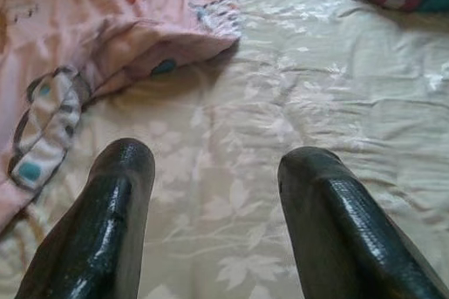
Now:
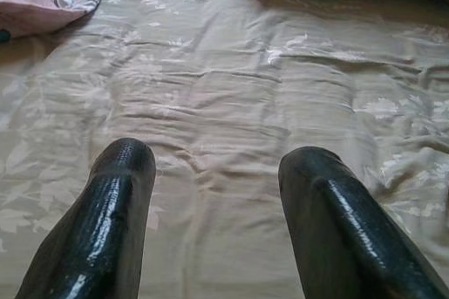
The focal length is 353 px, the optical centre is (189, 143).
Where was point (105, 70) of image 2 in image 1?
[277, 99]
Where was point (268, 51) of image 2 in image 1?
[426, 76]
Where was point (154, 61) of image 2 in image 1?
[322, 89]
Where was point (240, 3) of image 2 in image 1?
[377, 25]
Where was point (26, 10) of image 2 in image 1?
[199, 40]
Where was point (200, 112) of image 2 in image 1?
[391, 144]
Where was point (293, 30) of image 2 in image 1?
[443, 53]
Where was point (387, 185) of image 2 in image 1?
out of view
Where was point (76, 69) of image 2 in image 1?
[251, 99]
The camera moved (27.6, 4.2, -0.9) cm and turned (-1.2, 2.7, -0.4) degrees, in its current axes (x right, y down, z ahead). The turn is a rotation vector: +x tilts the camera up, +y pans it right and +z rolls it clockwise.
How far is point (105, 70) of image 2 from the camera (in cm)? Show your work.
Match in image 1: (277, 99)
Lens distortion: small
With the camera's turn undone = (277, 99) rotated by (1.2, -2.7, 0.4) degrees = (260, 93)
Disparity in x = 260 − 105 = 155 px
Pixels from centre = 260 − 189 = 71 px
Depth = (focal length × move right − pixels from centre × move ahead) ÷ disparity = (353 × 27.6 − 71 × (-0.9)) ÷ 155 = (9742.8 − (-63.9)) ÷ 155 = 9806.7 ÷ 155 = 63.3 cm
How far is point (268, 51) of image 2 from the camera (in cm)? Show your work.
Match in image 1: (426, 76)
Lens distortion: too large to triangulate
Estimated depth ≈ 70.7 cm
